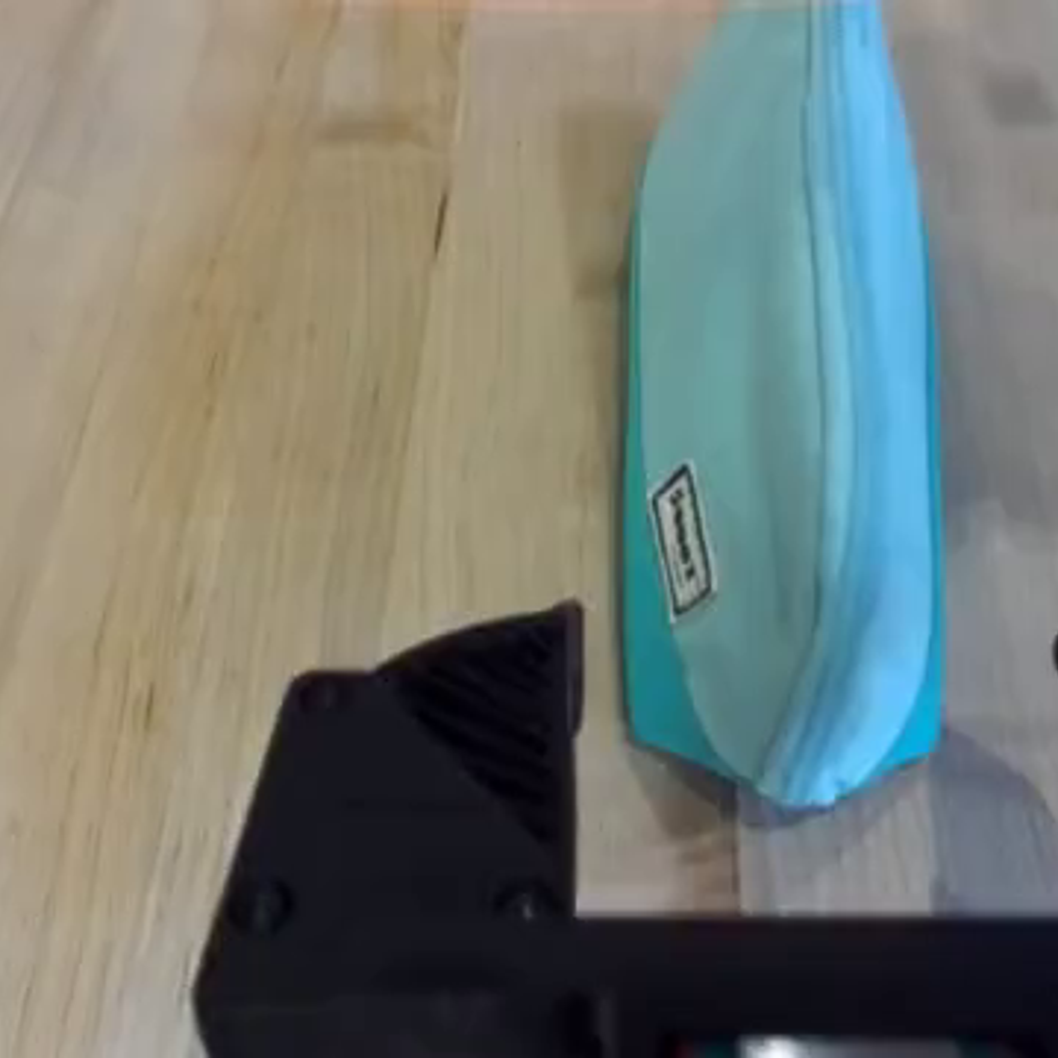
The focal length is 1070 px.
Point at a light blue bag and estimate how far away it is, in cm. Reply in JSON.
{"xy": [780, 556], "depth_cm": 20.2}
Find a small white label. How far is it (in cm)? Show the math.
Location: (689, 562)
Opposite edges: (671, 474), (695, 607)
Size in the image = √((695 − 671)² + (607 − 474)²) = 135 px
Real size ≈ 3.0 cm
Distance from the camera = focal length × real size / size in the image = 1070 × 3.0 / 135 = 23.8 cm
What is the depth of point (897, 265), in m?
0.215
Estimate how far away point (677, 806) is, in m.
0.260
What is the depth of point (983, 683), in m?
0.279
